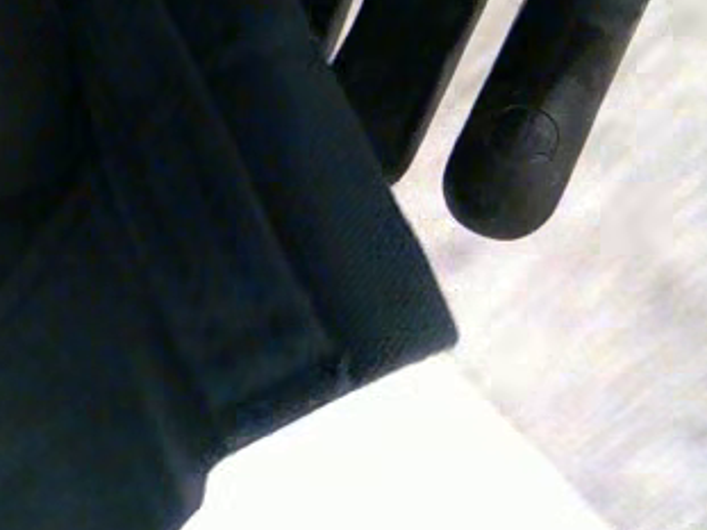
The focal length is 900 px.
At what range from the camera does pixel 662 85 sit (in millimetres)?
612

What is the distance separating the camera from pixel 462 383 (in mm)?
699

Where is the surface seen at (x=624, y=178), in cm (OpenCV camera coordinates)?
(18.0, -5.9, 63.2)

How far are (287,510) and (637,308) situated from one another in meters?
0.314

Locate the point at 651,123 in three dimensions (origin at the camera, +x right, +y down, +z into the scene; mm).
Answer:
(195, -94, 619)

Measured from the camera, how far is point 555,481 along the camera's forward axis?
0.689 m

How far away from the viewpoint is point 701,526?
0.660m

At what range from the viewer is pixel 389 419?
1.929 feet

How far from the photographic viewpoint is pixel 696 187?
2.027 ft

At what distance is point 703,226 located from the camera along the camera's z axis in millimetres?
621

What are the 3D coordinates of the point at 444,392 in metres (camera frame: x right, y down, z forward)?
(0.065, 0.093, 0.680)

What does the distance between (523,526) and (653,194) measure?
0.235m

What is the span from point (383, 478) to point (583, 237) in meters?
0.233

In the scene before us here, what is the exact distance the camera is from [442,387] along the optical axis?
68.3 cm

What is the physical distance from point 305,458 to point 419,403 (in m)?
0.162

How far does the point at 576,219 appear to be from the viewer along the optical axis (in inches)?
25.50
